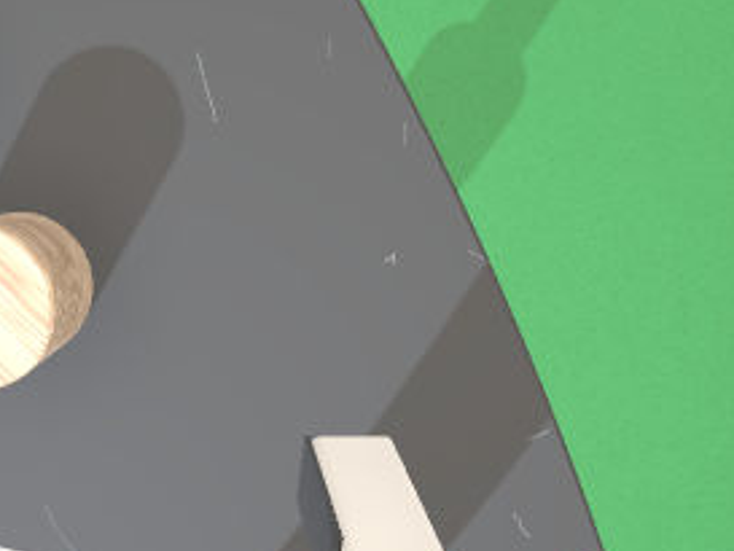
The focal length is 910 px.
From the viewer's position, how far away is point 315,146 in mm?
341

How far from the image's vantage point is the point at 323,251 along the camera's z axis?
34.6 centimetres

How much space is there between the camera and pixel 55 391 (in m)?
0.344

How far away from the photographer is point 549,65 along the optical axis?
1.112 m

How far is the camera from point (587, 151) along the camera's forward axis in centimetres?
112.8

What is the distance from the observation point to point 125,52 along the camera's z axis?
1.085 feet

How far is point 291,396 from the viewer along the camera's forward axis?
352 mm

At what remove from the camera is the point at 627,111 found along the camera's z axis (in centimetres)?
112.6

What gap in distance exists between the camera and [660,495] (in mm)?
1193
